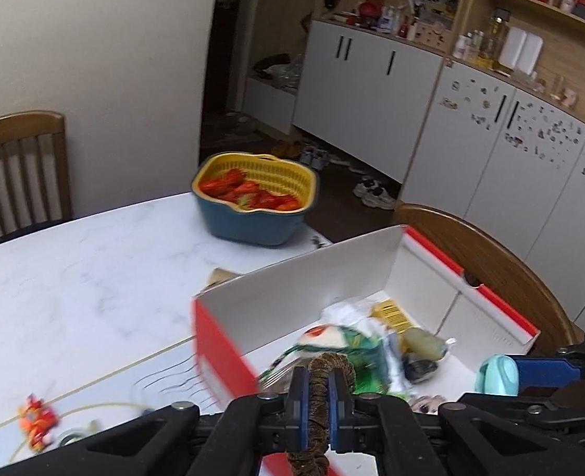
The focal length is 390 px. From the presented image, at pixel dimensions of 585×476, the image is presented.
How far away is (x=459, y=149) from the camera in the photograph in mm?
1889

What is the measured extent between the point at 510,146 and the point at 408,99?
0.64 m

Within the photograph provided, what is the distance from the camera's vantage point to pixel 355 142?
2430 mm

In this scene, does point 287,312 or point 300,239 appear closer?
point 287,312

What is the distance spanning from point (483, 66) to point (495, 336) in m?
1.92

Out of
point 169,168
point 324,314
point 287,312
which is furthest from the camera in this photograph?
point 169,168

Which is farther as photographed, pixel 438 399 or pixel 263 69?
pixel 263 69

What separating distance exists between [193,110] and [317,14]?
5.120 ft

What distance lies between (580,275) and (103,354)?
1.97 m

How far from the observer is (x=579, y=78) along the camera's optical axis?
1.52 m

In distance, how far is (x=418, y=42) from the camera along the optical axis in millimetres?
2048

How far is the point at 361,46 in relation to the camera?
2163 mm

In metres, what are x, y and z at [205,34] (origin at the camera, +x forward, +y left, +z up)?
(1.207, 0.308, 0.713)

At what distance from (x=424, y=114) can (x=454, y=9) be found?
0.78 m

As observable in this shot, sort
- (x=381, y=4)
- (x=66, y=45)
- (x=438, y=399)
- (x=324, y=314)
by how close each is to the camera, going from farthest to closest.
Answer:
(x=381, y=4), (x=66, y=45), (x=324, y=314), (x=438, y=399)

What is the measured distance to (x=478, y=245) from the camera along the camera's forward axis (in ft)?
2.17

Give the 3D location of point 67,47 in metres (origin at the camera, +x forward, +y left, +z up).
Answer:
(0.915, 0.666, 0.580)

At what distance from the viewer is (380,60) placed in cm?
210.2

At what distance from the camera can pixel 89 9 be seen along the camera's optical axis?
2.928 feet

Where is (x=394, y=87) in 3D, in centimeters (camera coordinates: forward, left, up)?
(208.3, -57.0, 87.7)

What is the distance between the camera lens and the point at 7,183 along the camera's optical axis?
0.93 metres

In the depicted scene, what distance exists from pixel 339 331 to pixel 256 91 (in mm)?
2980

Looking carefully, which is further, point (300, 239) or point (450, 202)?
point (450, 202)
